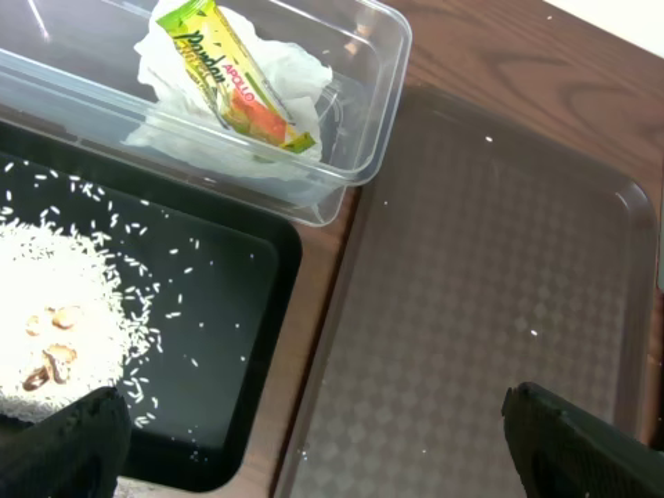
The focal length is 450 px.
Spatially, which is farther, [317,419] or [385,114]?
[317,419]

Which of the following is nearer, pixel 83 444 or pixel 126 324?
pixel 83 444

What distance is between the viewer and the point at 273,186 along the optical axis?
34.2 centimetres

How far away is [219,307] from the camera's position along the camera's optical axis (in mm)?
334

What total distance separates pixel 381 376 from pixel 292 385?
7.1 cm

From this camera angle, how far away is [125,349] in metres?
0.309

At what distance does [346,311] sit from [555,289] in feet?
0.670

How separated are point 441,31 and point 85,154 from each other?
0.349 meters

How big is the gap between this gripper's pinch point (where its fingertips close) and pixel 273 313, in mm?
249

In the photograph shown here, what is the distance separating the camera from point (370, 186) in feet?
1.278

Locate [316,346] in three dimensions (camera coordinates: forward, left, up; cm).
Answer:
(35.0, 1.3, -7.6)

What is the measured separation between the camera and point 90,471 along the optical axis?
0.267 feet

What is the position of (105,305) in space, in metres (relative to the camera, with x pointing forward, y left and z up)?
(0.311, 0.161, -0.040)

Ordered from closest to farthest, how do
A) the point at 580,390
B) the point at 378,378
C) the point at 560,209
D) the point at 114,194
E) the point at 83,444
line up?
the point at 83,444 → the point at 114,194 → the point at 378,378 → the point at 580,390 → the point at 560,209

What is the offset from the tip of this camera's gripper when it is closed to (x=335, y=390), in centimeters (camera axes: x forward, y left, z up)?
(25.1, -0.7, -7.5)

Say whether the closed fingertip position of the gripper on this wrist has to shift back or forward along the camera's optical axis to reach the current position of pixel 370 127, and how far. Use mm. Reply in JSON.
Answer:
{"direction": "forward", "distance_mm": 212}

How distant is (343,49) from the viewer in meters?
0.349

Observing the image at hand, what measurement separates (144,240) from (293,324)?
0.423 ft

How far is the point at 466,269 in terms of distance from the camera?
0.401m

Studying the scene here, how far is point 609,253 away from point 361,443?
12.04 inches

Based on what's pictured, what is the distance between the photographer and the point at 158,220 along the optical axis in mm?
333

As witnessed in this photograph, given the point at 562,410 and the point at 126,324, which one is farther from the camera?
the point at 126,324

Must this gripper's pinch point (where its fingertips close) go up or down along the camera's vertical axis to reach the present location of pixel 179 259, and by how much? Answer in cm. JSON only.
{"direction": "up", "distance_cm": 2.6}

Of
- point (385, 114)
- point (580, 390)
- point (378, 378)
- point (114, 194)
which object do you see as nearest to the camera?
point (385, 114)

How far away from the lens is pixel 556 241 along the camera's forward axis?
1.425ft

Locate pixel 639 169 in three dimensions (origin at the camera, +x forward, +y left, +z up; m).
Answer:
(0.485, -0.325, 0.084)

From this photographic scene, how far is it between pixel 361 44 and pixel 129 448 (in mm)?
329
